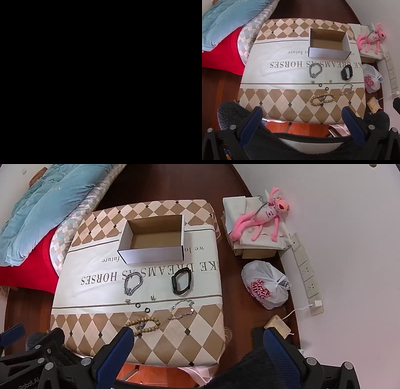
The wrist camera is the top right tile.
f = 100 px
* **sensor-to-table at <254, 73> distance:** 0.400 m
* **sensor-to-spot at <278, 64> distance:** 0.410 m
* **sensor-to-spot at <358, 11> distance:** 0.971 m
